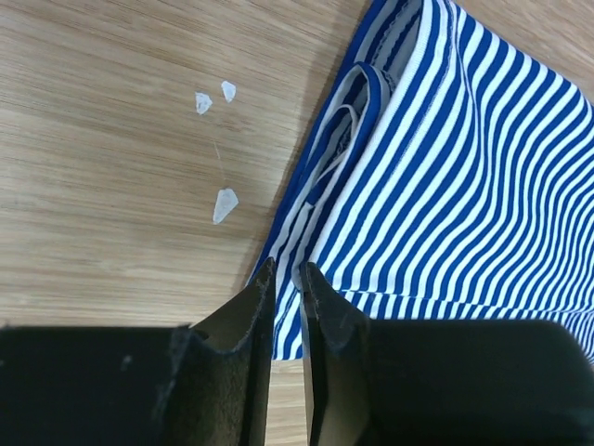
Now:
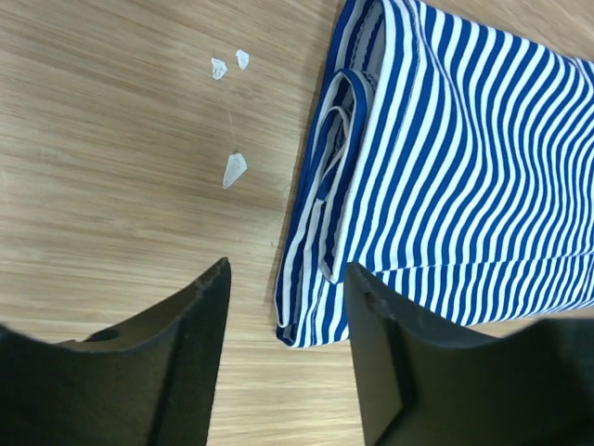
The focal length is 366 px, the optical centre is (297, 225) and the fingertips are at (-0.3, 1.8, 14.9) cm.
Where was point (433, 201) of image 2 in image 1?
[430, 227]
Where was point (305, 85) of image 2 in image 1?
[299, 113]
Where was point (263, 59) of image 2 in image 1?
[251, 89]
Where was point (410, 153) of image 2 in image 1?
[417, 169]
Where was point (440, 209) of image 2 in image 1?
[435, 237]
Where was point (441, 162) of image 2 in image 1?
[447, 186]
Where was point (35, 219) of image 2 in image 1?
[18, 266]
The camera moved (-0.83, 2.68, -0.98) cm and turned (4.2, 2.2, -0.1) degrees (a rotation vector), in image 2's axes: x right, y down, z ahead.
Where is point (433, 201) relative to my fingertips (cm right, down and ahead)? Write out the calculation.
In image 1: (430, 227)
Lens distortion: small
Without the rotation = (430, 227) rotated by (-4.2, -2.2, 0.1) degrees = (415, 254)
Shift in y = 254 − 201 = 53 px
Pixels from centre = 254 − 225 = 29 px
Depth = (focal length × move down − pixels from centre × move ahead) / shift = (366 × 2.68 − 29 × (-0.98)) / 53 = (980.88 − (-28.42)) / 53 = 1009.3 / 53 = 19.0 cm
Right of the camera = (x − centre x) × depth / focal length = (433 − 297) × 19.0 / 366 = 7.1 cm
Down from the camera = (y − centre y) × depth / focal length = (201 − 225) × 19.0 / 366 = -1.2 cm
Offset = (right, down, depth) − fingertips = (7.1, -1.2, 19.0) − (-0.3, 1.8, 14.9) = (7.4, -3.0, 4.1) cm
Would closing now pinch that exact spot? no
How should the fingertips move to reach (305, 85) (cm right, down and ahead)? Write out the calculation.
In image 1: (299, 113)
Lens distortion: small
Without the rotation = (299, 113) rotated by (-4.2, -2.2, 0.1) degrees = (285, 142)
Shift in y = 142 − 85 = 57 px
Pixels from centre = 142 − 225 = -83 px
Depth = (focal length × move down − pixels from centre × move ahead) / shift = (366 × 2.68 − (-83) × (-0.98)) / 57 = (980.88 − 81.34) / 57 = 899.54 / 57 = 15.8 cm
Right of the camera = (x − centre x) × depth / focal length = (305 − 297) × 15.8 / 366 = 0.3 cm
Down from the camera = (y − centre y) × depth / focal length = (85 − 225) × 15.8 / 366 = -6.0 cm
Offset = (right, down, depth) − fingertips = (0.3, -6.0, 15.8) − (-0.3, 1.8, 14.9) = (0.6, -7.8, 0.9) cm
Would closing now pinch that exact spot? no
